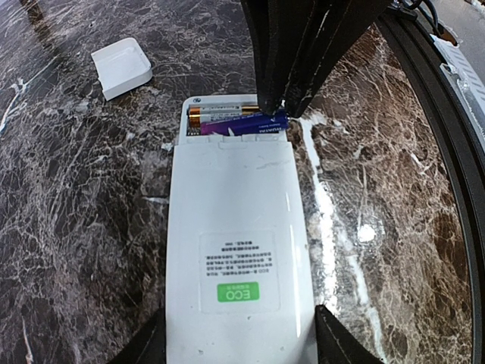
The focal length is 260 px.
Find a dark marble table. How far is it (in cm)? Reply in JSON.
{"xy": [76, 228], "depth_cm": 11.3}
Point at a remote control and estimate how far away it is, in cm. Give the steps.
Location: (235, 228)
Edge pixels: (167, 228), (305, 228)
Span in the image = 305 − 167 = 138 px
Real span ≈ 5.3 cm
Distance = focal length × real span / span in the image = 260 × 5.3 / 138 = 10.0 cm
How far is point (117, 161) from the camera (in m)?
0.13
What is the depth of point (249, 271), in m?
0.09
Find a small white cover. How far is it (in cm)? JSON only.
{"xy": [121, 66], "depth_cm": 15.6}
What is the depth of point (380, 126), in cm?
14.5
